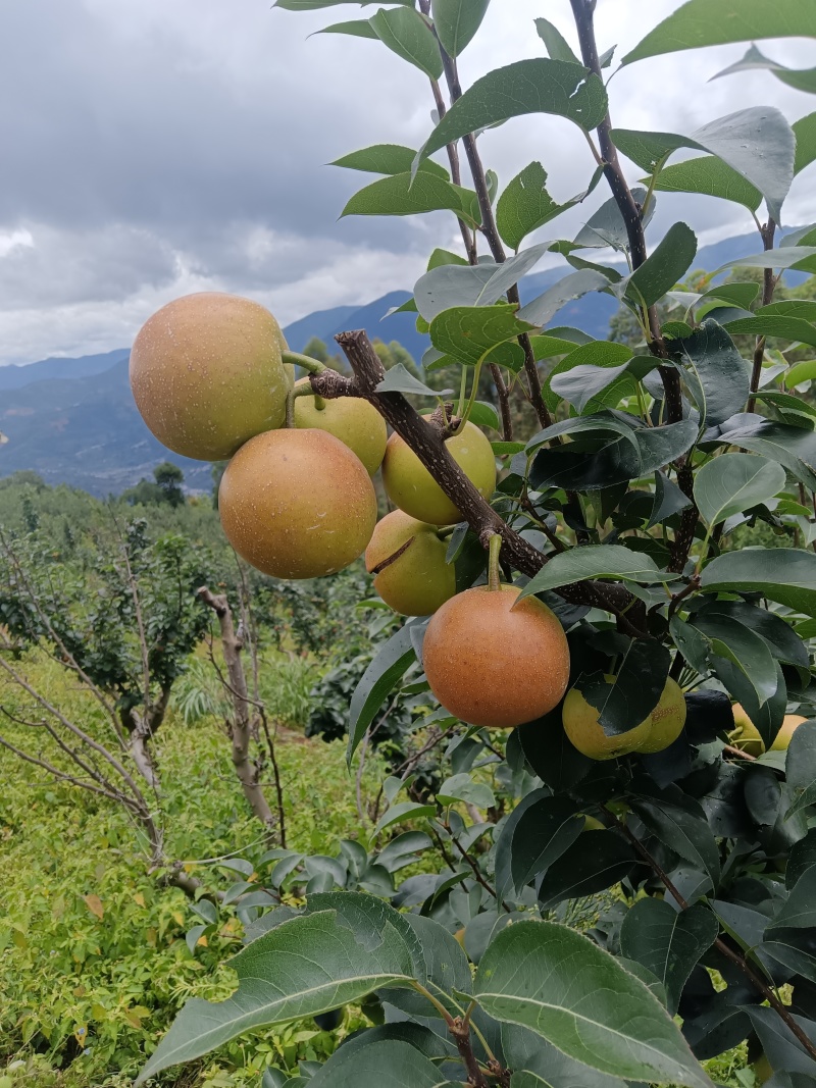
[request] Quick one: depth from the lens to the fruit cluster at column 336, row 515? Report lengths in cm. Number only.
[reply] 44.2
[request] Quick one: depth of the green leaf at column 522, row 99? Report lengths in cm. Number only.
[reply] 38.3
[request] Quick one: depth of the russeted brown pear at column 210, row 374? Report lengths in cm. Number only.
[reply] 43.3
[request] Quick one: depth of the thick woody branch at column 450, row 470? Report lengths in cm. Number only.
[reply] 44.8
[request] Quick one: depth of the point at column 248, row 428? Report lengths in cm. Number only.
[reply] 45.5
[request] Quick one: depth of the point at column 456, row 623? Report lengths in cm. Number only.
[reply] 43.8
